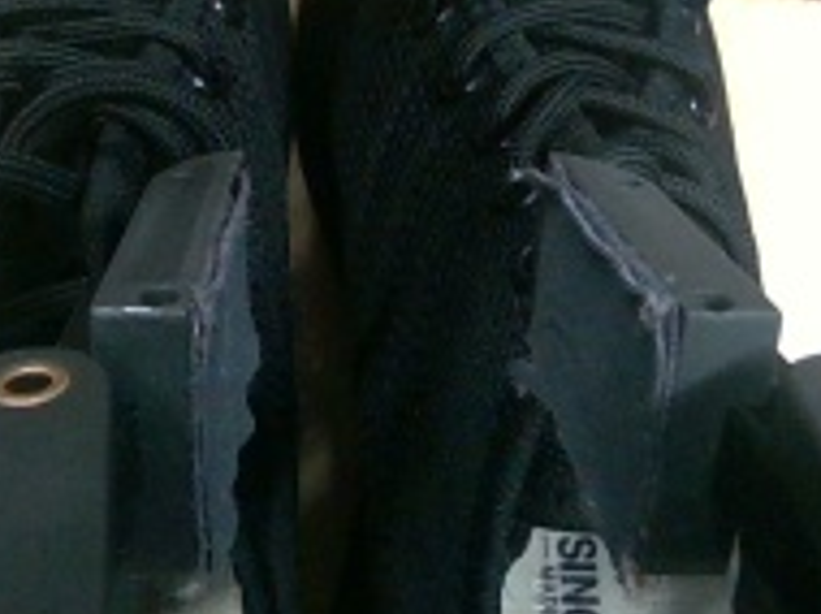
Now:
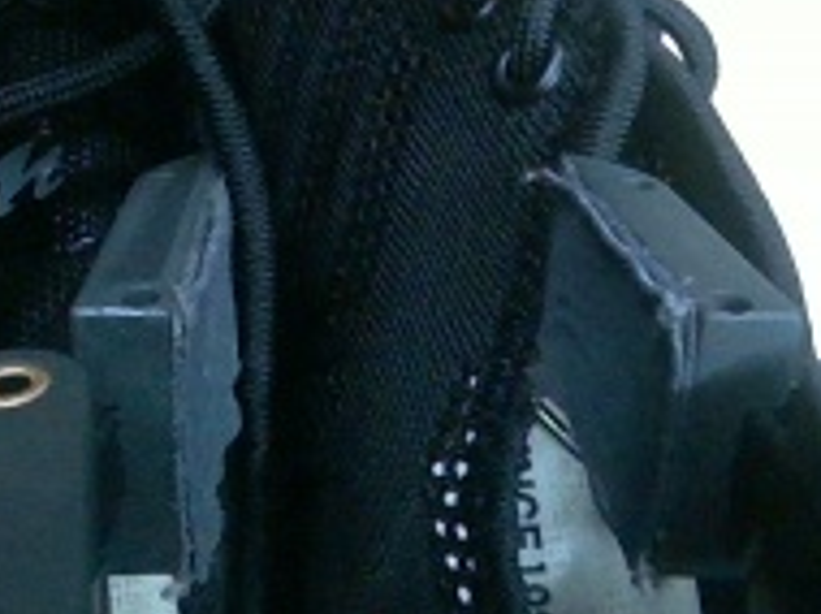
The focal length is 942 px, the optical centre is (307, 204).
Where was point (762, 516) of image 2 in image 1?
on the gripper
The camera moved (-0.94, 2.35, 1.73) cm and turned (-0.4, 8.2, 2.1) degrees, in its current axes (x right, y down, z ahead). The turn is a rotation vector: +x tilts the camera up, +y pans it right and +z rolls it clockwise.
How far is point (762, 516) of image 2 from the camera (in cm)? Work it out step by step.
Same point in image 1: it moves with the camera, so can't triangulate
Depth: about 7.3 cm
